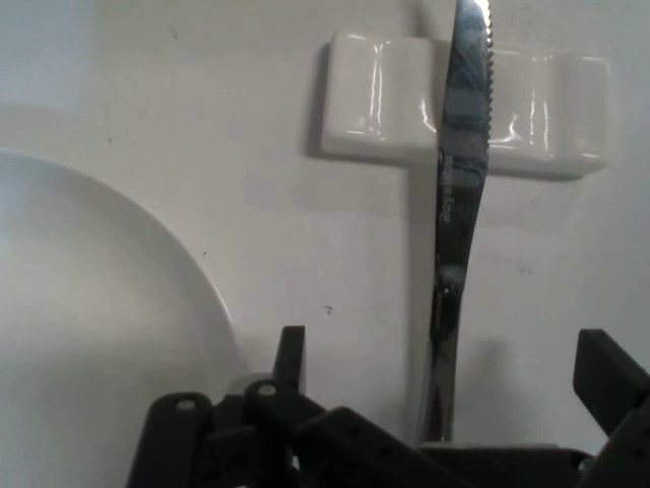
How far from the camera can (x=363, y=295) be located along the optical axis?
22.4 centimetres

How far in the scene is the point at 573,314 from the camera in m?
0.227

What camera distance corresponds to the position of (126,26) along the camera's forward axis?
0.227 metres

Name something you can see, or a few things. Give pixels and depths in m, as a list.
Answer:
- knife (456, 234): 0.221 m

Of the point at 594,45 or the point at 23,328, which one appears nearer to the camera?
the point at 23,328

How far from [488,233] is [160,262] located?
0.118 meters

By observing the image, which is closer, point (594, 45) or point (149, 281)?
point (149, 281)

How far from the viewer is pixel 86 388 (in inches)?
8.39

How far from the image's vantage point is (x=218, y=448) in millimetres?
118

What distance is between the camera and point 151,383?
213 millimetres

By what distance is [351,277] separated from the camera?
0.736ft

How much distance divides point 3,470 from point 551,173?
217mm

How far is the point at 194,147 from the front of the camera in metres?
0.225

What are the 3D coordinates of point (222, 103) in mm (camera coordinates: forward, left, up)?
(227, 38, 52)

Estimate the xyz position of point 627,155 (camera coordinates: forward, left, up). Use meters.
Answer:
(0.233, -0.113, 0.033)

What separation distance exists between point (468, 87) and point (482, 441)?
0.412ft

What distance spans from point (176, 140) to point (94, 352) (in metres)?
0.080
